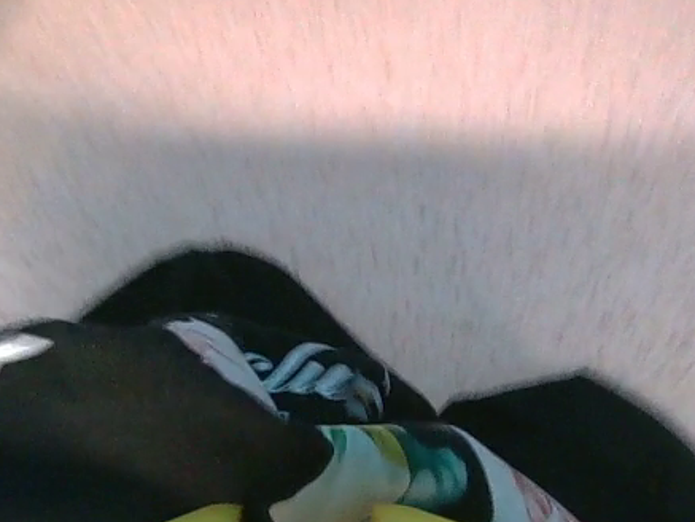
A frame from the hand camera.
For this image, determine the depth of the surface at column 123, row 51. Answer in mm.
About 485 millimeters
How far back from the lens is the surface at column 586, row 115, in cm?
About 37.5 centimeters
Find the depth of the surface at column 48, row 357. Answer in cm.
About 9.2 centimeters
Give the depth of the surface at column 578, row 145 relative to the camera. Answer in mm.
About 367 millimeters
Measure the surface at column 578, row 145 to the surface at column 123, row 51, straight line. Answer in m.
About 0.342 meters
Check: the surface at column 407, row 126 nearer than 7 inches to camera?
No
